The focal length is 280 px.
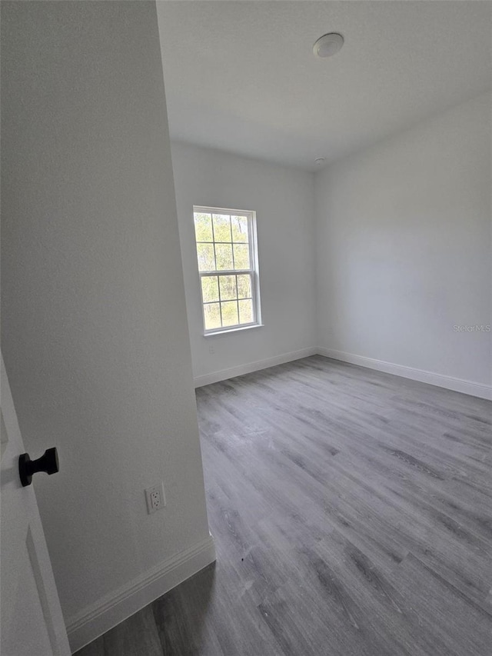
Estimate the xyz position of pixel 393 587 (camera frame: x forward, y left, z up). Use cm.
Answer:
(116, -61, -108)

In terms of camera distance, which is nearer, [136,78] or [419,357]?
[136,78]

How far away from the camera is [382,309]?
3.59 meters

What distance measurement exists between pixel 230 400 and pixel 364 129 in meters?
3.22

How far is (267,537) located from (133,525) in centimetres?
70

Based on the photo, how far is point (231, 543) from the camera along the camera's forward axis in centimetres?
140

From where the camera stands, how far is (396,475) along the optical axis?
71.1 inches

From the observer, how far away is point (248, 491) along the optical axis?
1.74 meters

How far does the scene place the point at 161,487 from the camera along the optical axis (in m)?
1.14

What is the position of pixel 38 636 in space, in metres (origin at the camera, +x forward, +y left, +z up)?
(0.54, 0.40, -0.60)

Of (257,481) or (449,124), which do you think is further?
(449,124)

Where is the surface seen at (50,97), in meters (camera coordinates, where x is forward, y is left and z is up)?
(0.84, 0.59, 0.69)

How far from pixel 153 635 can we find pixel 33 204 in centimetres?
157

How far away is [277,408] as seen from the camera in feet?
9.21

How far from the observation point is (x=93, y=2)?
34.6 inches

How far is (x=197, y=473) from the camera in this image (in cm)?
123

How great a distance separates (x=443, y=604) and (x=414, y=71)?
318cm

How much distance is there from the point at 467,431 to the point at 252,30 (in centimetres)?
319

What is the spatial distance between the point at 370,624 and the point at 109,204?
179cm

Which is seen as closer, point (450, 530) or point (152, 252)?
point (152, 252)

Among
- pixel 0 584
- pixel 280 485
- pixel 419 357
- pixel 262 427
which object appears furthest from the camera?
pixel 419 357

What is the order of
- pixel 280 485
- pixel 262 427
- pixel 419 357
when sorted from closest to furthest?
pixel 280 485
pixel 262 427
pixel 419 357

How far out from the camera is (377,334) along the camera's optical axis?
3.69 metres
